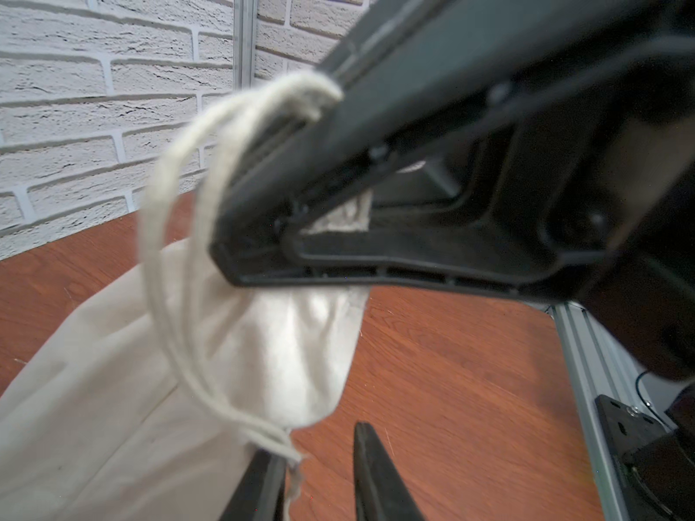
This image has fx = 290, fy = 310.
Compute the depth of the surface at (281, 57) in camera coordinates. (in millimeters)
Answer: 583mm.
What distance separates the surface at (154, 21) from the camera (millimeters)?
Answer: 422mm.
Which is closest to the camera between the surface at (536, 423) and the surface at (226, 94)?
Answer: The surface at (536, 423).
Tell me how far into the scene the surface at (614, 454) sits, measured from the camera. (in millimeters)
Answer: 338mm.
